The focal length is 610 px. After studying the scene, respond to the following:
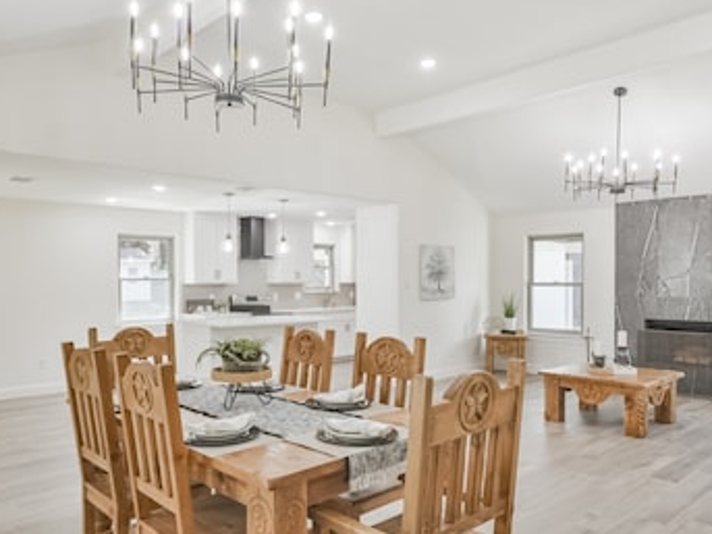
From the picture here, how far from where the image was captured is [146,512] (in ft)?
7.72

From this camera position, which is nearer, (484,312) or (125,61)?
(125,61)

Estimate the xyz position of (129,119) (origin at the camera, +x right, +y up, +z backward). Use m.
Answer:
(-1.87, 1.21, -4.94)

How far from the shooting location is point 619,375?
5.81m

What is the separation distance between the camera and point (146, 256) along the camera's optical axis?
8.10 m

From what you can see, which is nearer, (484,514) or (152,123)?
(484,514)

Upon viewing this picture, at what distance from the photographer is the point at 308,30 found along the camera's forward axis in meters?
4.75

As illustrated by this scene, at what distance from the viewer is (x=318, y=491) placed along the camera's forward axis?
2055mm

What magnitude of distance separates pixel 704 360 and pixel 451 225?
332cm

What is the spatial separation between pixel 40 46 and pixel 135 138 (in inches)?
38.4

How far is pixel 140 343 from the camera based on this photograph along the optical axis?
141 inches

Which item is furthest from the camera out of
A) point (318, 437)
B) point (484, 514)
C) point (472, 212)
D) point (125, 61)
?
point (472, 212)

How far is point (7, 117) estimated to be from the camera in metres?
4.29

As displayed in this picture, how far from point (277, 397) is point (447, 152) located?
531 centimetres

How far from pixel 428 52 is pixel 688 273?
14.0 feet

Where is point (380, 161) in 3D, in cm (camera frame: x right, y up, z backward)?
(27, 123, -721)

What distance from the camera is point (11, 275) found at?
675 cm

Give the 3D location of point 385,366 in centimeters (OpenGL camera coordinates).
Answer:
(15, -54, -325)

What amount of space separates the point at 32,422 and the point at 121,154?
2729 mm

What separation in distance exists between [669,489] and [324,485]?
301 centimetres

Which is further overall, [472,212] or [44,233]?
[472,212]

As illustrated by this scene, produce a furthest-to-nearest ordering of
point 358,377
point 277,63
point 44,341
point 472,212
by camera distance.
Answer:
point 472,212
point 44,341
point 277,63
point 358,377

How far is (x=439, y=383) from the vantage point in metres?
7.92
